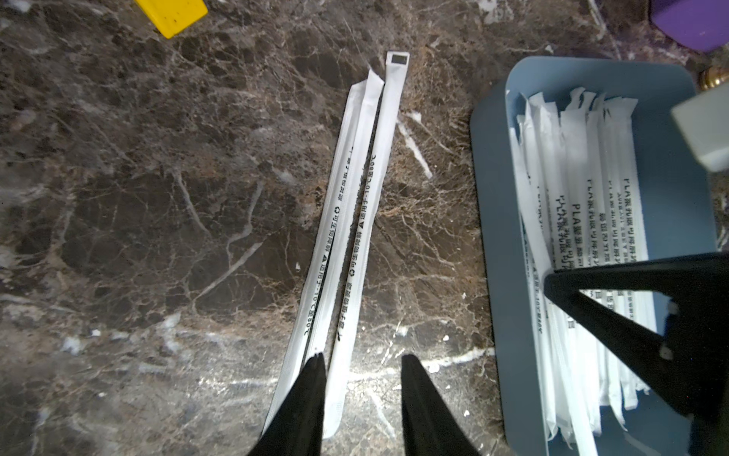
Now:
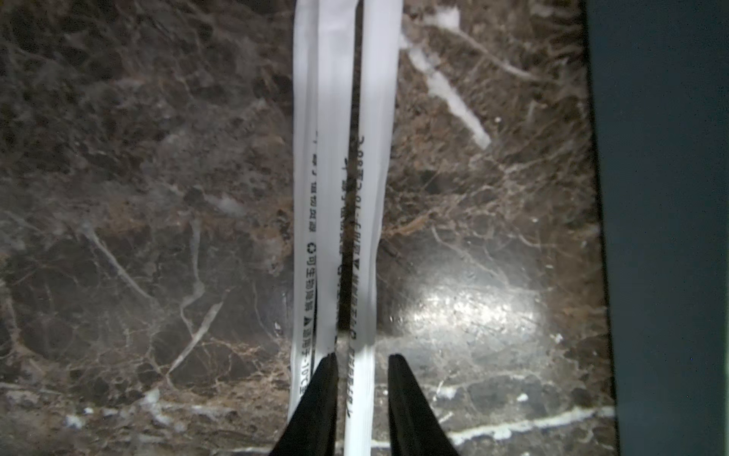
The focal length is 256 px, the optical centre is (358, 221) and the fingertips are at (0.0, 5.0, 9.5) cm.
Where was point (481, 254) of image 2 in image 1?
[426, 236]
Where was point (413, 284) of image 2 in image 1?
[389, 248]
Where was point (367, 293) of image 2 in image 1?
[364, 248]
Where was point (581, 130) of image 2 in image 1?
[470, 180]
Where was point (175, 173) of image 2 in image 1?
[257, 150]
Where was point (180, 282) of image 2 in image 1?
[235, 222]
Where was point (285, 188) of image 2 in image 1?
[324, 175]
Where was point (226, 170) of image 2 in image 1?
[291, 156]
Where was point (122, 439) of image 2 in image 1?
[119, 367]
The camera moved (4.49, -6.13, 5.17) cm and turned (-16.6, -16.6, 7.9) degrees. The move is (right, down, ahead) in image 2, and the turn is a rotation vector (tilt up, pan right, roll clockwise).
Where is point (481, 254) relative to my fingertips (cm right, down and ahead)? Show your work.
Same point in image 1: (426, 236)
Lens distortion: small
Corrected for the turn = (426, 236) rotated by (16.6, 16.6, -7.9) degrees = (515, 140)
Parallax in y = 140 - 254 = -114 px
Pixels from centre = 140 - 221 = -81 px
Depth = (focal length × move down - pixels from centre × move ahead) / parallax = (256 × (-6.13) - (-81) × 5.17) / (-114) = (-1569.28 - (-418.77)) / (-114) = -1150.51 / (-114) = 10.1 cm
Right of the camera = (x - centre x) × depth / focal length = (481 - 358) × 10.1 / 256 = 4.9 cm
Down from the camera = (y - centre y) × depth / focal length = (254 - 221) × 10.1 / 256 = 1.3 cm
Offset = (right, down, depth) - fingertips = (4.9, 1.3, 10.1) - (0.0, 5.0, 9.5) = (4.9, -3.7, 0.6) cm
Between the fingers? no
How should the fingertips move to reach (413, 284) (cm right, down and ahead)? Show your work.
Same point in image 1: (389, 248)
Lens distortion: small
Corrected for the turn = (389, 248) rotated by (16.6, 16.6, -7.9) degrees = (469, 161)
Parallax in y = 161 - 284 = -123 px
Pixels from centre = 161 - 221 = -60 px
Depth = (focal length × move down - pixels from centre × move ahead) / parallax = (256 × (-6.13) - (-60) × 5.17) / (-123) = (-1569.28 - (-310.2)) / (-123) = -1259.08 / (-123) = 10.2 cm
Right of the camera ≈ 2.2 cm
Down from the camera ≈ 2.3 cm
Offset = (right, down, depth) - fingertips = (2.2, 2.3, 10.2) - (0.0, 5.0, 9.5) = (2.2, -2.7, 0.7) cm
Between the fingers? no
